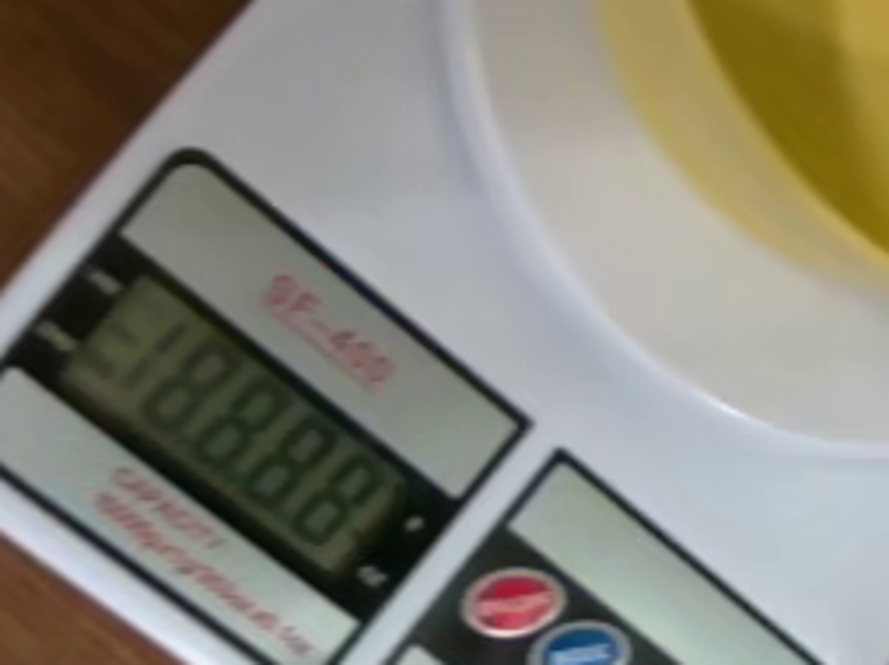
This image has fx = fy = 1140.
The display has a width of 2cm.
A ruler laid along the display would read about 5cm.
